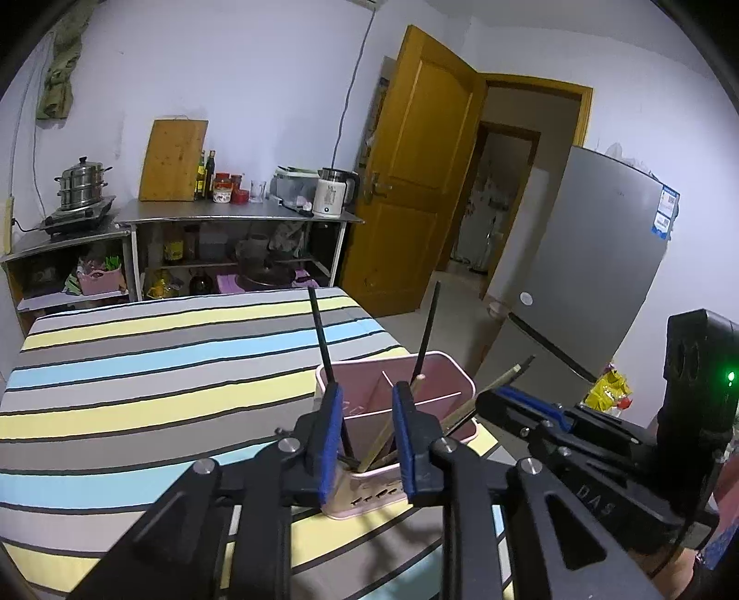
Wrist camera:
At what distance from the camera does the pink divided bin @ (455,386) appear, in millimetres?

281 millimetres

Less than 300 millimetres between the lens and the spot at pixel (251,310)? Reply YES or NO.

NO

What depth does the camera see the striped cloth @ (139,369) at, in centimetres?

31.4 centimetres

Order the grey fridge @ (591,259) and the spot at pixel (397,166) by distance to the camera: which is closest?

The grey fridge @ (591,259)

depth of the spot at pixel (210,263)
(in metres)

1.292 metres

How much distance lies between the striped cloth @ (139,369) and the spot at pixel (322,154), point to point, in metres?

1.557 metres

